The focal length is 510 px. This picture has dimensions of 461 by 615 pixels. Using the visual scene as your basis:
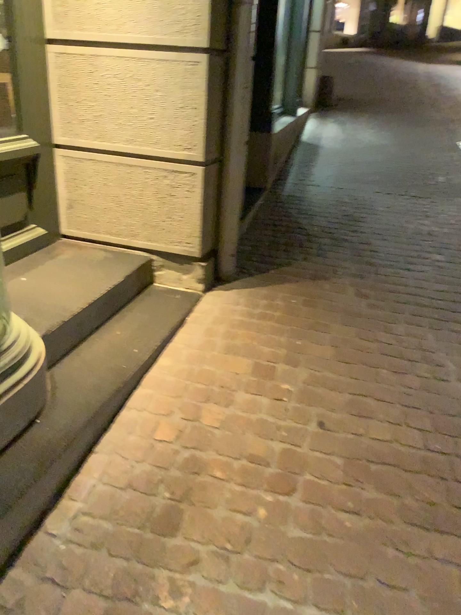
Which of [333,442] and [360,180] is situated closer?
[333,442]

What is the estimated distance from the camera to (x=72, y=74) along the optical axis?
245cm

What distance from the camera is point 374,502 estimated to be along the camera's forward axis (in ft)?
5.19

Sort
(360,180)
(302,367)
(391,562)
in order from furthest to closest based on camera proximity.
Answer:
1. (360,180)
2. (302,367)
3. (391,562)

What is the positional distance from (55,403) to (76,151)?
56.2 inches

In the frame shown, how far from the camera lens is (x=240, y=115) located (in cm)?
267

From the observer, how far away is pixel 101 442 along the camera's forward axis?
1729mm

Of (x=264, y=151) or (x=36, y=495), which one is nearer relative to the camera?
(x=36, y=495)

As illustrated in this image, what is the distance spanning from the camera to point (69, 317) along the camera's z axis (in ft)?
6.82

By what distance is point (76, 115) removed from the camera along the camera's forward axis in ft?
8.27

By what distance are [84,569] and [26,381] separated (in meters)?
0.59

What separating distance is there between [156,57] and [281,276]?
130 centimetres

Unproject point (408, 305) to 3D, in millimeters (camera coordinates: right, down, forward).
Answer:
(947, 23, 2699)

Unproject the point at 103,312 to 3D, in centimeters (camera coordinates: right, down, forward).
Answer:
(-57, 5, 231)

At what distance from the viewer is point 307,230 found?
357 centimetres

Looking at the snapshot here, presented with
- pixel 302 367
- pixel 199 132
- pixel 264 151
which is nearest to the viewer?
pixel 302 367

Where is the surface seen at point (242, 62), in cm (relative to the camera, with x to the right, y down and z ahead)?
(7, -125, 266)

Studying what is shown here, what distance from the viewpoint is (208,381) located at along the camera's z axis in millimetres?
2051

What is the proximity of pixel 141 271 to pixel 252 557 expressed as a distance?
63.7 inches

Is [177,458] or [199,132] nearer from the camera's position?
[177,458]

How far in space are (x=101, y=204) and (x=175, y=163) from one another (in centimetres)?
49

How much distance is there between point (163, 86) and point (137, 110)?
0.58 feet

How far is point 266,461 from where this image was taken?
1.70 metres
